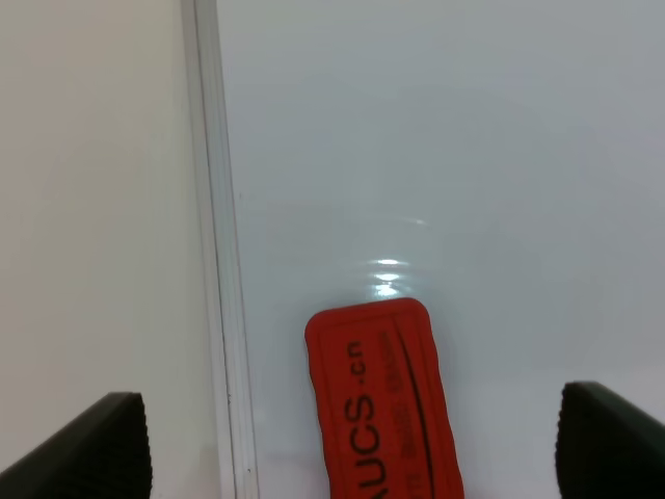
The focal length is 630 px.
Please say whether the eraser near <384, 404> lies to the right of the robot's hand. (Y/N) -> Y
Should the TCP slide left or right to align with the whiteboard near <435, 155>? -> right
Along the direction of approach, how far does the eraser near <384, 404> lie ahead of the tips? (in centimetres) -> approx. 11.7 cm
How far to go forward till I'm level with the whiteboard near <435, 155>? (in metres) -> approx. 0.196 m
